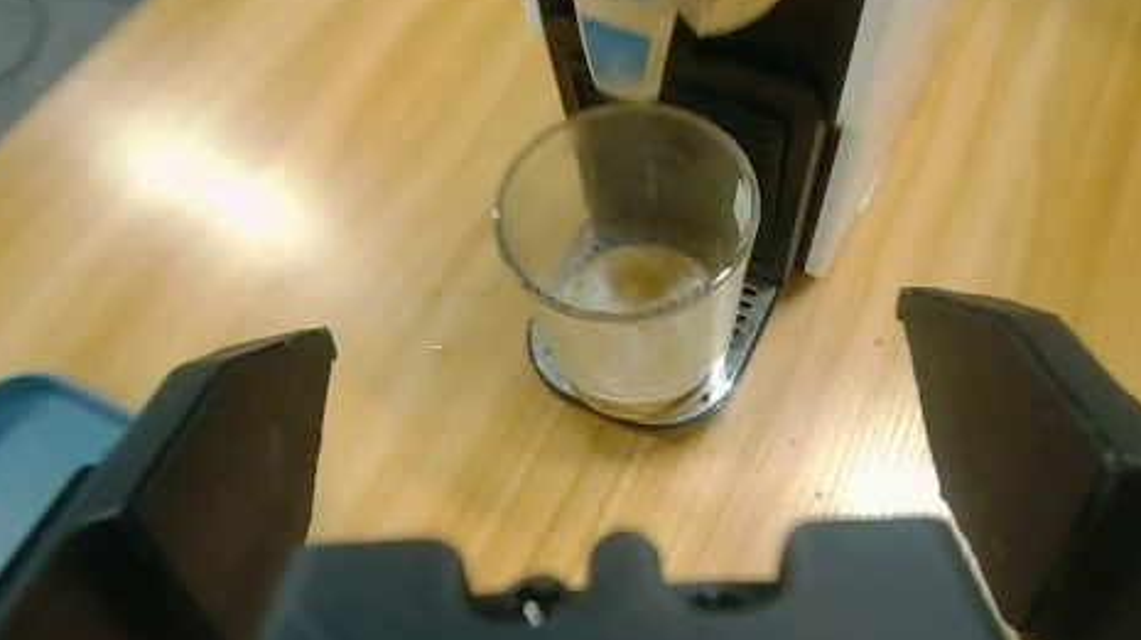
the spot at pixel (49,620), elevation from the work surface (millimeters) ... 200
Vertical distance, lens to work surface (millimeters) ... 266
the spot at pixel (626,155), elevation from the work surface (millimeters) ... 93
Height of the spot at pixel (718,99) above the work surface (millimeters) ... 112
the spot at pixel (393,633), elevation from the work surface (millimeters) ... 213
